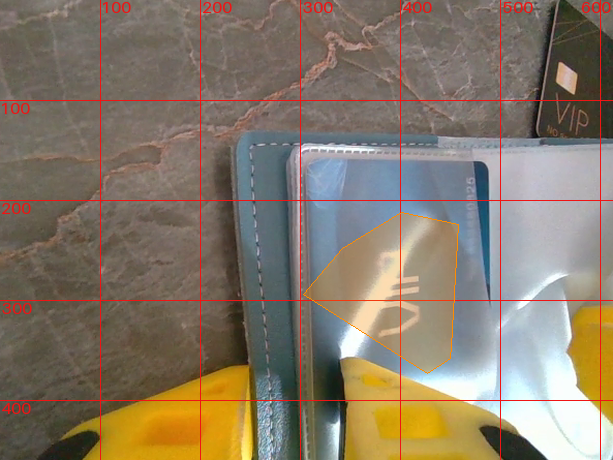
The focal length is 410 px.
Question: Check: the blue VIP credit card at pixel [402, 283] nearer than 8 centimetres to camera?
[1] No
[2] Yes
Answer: [1] No

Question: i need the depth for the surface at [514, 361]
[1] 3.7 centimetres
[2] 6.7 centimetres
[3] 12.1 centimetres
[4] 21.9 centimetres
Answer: [3] 12.1 centimetres

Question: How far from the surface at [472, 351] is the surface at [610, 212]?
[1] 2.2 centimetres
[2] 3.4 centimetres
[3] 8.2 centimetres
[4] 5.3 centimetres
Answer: [3] 8.2 centimetres

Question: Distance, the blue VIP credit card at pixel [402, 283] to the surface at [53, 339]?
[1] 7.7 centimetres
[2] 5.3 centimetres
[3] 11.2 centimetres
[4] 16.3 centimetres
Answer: [1] 7.7 centimetres

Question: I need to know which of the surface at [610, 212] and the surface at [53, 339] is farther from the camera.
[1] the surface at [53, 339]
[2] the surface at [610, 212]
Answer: [2] the surface at [610, 212]

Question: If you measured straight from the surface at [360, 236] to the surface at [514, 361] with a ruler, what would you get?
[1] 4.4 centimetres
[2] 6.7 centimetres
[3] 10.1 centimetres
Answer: [2] 6.7 centimetres

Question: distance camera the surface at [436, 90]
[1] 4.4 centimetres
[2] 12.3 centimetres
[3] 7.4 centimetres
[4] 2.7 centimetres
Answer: [2] 12.3 centimetres

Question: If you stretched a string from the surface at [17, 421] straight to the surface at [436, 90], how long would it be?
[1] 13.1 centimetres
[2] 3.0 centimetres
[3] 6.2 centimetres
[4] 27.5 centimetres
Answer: [1] 13.1 centimetres

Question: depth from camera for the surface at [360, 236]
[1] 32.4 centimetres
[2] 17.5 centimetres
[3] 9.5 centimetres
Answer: [3] 9.5 centimetres

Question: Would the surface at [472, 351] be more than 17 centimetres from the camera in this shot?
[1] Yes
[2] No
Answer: [2] No

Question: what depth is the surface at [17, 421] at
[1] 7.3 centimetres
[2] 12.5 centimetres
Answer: [1] 7.3 centimetres

